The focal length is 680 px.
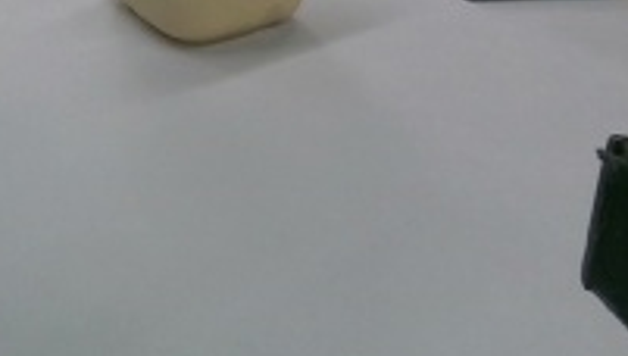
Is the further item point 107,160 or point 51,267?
point 107,160

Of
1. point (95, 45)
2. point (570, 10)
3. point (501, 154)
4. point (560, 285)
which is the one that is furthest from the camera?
point (570, 10)

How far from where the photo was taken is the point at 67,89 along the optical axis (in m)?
0.26

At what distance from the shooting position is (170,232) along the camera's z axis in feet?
0.69

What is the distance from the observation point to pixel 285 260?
21.0 centimetres

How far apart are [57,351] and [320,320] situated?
2.81 inches

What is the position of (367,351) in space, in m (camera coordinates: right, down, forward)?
(0.013, 0.046, 0.190)

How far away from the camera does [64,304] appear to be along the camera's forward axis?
0.599 feet

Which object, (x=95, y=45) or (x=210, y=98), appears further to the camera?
(x=95, y=45)

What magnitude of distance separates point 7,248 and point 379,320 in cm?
11.0

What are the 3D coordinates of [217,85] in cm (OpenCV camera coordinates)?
(-4.1, -3.9, 28.4)

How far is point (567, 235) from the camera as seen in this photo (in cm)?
24.1

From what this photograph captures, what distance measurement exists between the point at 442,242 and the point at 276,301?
0.203 ft

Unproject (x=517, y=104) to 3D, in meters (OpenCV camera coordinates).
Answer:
(0.085, -0.032, 0.306)

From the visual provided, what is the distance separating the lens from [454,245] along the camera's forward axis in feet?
0.75

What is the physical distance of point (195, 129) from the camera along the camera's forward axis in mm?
256

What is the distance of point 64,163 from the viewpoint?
0.23 metres

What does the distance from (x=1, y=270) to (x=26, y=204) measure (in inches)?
1.14

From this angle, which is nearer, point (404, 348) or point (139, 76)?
point (404, 348)

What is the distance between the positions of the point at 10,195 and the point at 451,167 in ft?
0.52

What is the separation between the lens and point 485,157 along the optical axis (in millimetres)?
271

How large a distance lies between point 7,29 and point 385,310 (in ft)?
0.71

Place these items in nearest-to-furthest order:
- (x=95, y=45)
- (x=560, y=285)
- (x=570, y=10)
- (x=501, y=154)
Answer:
(x=560, y=285), (x=501, y=154), (x=95, y=45), (x=570, y=10)
